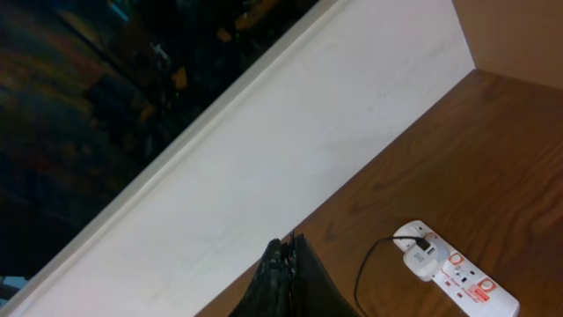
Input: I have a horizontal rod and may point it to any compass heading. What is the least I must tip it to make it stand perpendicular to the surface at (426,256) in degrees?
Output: 83
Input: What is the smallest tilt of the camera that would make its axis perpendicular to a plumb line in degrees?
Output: 35
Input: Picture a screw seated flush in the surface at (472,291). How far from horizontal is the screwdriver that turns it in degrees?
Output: 85
